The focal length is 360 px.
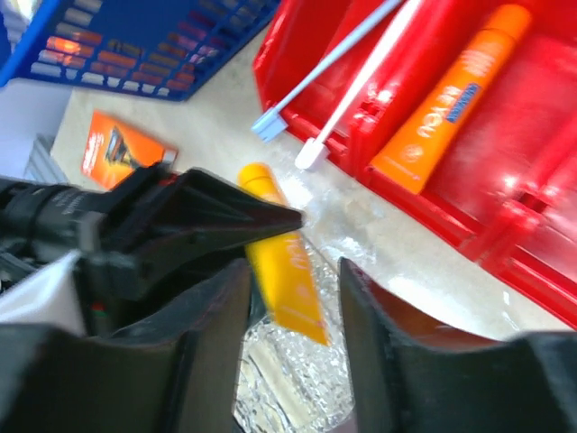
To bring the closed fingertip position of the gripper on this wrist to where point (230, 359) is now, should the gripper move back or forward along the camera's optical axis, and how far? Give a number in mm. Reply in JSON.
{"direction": "back", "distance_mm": 39}

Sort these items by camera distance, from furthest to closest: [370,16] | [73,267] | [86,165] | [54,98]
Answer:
1. [54,98]
2. [86,165]
3. [370,16]
4. [73,267]

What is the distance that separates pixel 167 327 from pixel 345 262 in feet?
0.26

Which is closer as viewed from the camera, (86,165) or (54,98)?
(86,165)

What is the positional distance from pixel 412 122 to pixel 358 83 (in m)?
0.06

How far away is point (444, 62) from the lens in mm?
268

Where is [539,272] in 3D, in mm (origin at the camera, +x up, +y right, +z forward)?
(-35, 167, 240)

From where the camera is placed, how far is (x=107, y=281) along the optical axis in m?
0.15

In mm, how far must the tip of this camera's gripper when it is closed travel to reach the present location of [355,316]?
48

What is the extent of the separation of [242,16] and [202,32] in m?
0.04

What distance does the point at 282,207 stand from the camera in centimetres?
23.5

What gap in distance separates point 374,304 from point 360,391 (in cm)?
2.9

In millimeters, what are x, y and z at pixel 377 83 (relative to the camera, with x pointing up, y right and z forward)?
(100, 59, 254)

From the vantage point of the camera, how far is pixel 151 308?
0.18m

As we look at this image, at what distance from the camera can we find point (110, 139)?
0.51m

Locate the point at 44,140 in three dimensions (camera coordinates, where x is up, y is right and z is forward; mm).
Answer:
(155, -477, 666)

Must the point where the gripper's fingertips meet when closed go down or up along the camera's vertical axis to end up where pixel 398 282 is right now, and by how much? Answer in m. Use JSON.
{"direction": "down", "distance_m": 0.039}

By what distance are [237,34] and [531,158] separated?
313 mm

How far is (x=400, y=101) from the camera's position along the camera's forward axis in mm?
258

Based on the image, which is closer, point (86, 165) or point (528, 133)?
point (528, 133)

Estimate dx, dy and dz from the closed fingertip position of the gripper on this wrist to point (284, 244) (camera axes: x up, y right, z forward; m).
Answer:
(0.005, -0.005, 0.066)

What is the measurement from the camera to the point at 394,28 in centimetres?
30.4

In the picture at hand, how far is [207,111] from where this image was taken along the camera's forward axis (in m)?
0.45

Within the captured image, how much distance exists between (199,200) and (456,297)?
0.23 m

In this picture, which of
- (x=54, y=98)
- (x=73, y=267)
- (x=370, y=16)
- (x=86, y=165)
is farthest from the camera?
(x=54, y=98)

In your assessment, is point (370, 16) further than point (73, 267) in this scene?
Yes

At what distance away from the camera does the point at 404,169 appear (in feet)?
0.91
